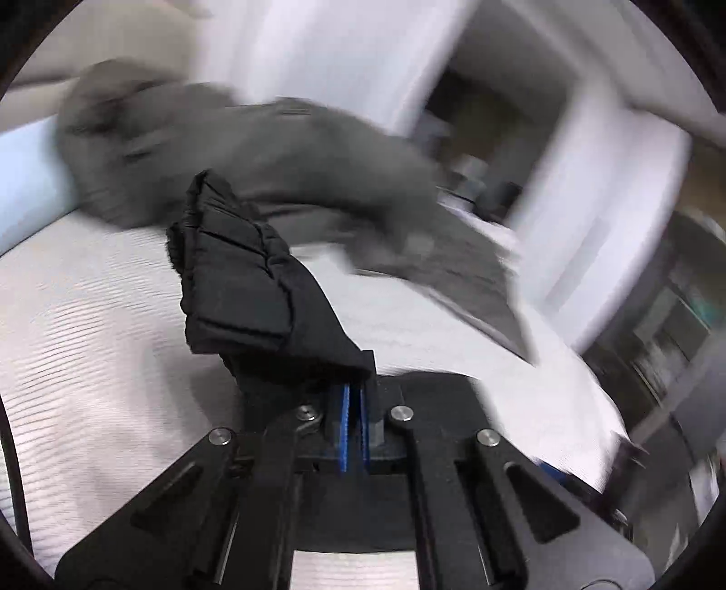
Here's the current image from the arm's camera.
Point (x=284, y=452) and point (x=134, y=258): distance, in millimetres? ~475 mm
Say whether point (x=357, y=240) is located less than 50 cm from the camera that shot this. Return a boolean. false
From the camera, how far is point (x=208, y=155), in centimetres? Depth: 45.5 cm.
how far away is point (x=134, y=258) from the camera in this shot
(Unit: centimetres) Looks like 36.6 cm.
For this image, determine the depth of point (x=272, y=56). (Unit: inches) I'd estimate 51.5 in.
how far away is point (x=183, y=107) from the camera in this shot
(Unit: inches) Roughly 17.7 in from the viewpoint.
